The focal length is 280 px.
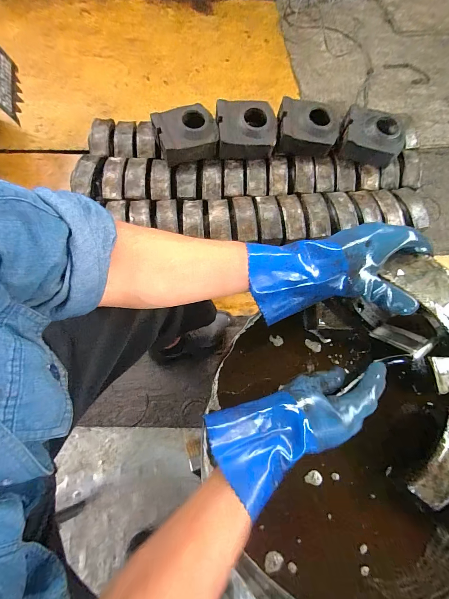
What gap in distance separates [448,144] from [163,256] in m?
1.576

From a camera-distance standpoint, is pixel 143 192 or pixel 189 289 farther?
pixel 143 192

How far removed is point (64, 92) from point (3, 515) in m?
1.671

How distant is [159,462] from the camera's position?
0.772 metres

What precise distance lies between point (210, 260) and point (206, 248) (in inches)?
0.61

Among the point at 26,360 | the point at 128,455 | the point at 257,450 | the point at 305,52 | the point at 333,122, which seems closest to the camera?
the point at 26,360

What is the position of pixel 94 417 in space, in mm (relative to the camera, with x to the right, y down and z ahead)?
(-383, 346, 807)

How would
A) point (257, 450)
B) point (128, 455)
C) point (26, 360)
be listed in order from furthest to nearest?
point (128, 455) → point (257, 450) → point (26, 360)

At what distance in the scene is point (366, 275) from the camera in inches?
12.85

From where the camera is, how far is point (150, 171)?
2.984 ft

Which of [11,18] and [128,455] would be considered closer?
[128,455]

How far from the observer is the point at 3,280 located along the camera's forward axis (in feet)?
0.719

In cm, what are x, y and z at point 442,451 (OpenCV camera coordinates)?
(35.7, 24.9, 45.1)

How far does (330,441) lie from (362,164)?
92.4 cm

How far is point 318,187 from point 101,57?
1282 mm

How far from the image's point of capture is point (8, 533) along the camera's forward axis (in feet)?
0.717

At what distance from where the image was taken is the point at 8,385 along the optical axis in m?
0.222

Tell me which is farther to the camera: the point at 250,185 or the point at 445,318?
the point at 250,185

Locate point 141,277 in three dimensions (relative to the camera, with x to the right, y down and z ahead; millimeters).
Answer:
(-88, -24, 295)

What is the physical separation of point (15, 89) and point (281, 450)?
1538 millimetres

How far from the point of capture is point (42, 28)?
4.663 feet

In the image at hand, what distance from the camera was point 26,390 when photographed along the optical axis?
23.4cm

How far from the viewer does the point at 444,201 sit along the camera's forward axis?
1149 mm
